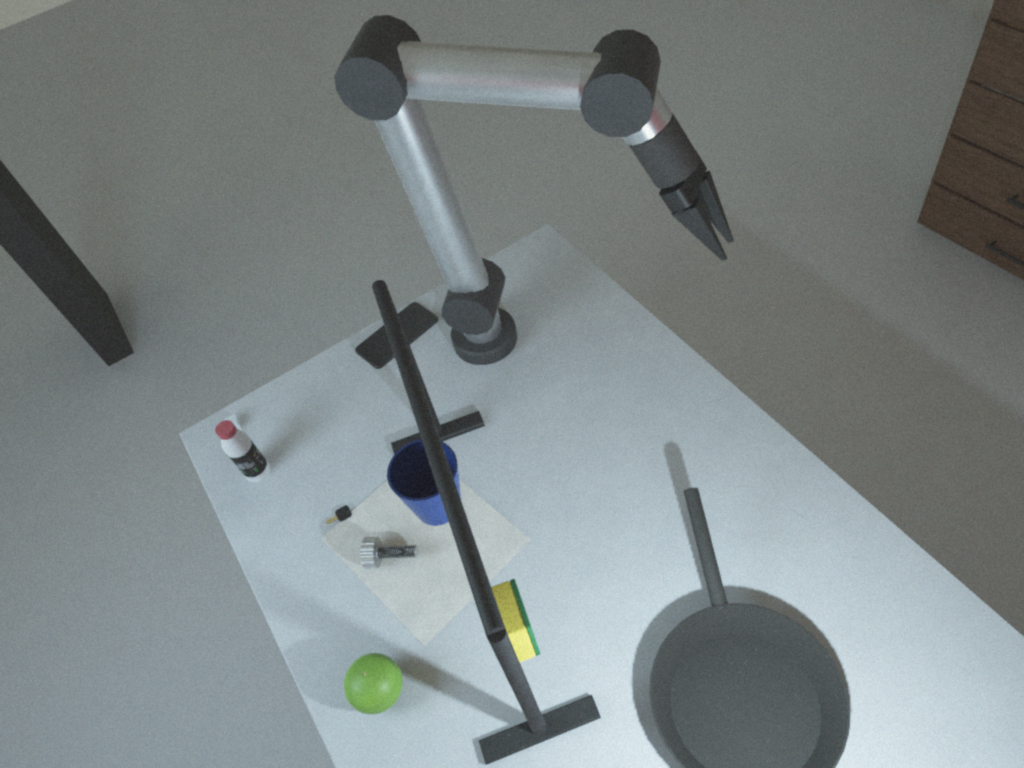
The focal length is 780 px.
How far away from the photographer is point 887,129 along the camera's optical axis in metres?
2.712

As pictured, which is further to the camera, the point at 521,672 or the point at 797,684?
the point at 797,684

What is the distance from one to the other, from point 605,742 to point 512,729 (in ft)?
0.396

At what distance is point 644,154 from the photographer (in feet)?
3.378

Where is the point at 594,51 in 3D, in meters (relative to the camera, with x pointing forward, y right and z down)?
(1.010, 0.107, -0.430)

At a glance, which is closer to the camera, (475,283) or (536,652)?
(536,652)

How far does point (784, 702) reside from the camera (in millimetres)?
997

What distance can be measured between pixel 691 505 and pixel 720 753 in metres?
0.319

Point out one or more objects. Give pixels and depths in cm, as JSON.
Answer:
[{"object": "bolt", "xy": [378, 552], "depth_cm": 117.7}, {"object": "sponge", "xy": [516, 619], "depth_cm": 79.9}]

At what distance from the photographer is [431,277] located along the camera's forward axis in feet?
8.504

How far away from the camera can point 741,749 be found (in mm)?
972

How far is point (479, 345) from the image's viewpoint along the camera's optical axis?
1394 mm

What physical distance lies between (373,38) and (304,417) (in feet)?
2.217

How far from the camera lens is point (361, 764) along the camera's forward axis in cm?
102.9

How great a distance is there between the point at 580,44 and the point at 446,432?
100.54 inches

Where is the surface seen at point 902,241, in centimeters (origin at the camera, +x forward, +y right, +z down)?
(239.0, 119.6, -43.7)

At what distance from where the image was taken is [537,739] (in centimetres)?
100.5

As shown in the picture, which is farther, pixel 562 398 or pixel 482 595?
pixel 562 398
